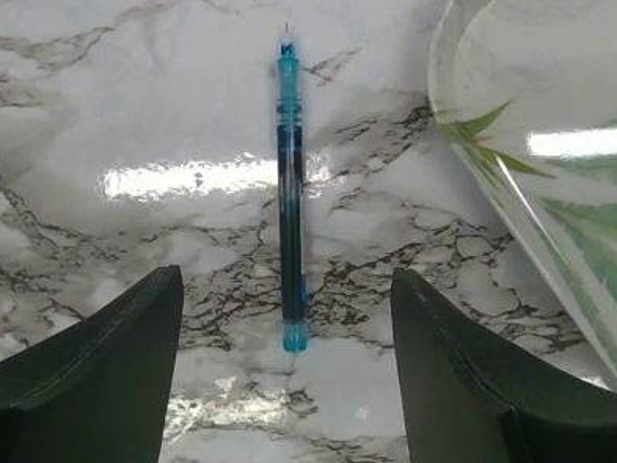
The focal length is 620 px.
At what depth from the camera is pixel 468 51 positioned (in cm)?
22.2

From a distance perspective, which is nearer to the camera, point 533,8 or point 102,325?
point 102,325

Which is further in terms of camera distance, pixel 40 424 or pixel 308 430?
pixel 308 430

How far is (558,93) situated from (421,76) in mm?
50

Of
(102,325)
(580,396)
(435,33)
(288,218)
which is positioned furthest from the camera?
(288,218)

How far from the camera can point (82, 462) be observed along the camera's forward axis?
87 mm

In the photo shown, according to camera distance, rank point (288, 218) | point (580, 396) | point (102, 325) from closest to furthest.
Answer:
point (580, 396)
point (102, 325)
point (288, 218)

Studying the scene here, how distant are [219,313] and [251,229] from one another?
36 mm

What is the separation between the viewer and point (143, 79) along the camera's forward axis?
23.8cm

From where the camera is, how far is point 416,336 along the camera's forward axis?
115mm

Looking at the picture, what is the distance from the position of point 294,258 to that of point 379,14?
97 mm

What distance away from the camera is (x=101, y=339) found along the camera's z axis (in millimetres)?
99

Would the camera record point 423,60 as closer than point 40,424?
No

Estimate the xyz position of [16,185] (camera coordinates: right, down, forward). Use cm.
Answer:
(-11.8, -1.8, 24.8)

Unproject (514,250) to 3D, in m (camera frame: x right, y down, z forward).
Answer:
(0.078, 0.007, 0.232)

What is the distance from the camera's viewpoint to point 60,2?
0.238 meters

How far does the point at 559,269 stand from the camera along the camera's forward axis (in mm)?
221

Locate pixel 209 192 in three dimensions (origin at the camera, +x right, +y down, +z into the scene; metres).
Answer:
(-0.039, -0.015, 0.240)

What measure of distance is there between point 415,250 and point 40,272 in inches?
5.94

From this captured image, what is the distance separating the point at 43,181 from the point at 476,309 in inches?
7.02

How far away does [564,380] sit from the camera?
0.267 ft

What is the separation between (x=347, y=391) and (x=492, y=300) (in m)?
0.066

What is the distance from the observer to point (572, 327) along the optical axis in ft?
0.764
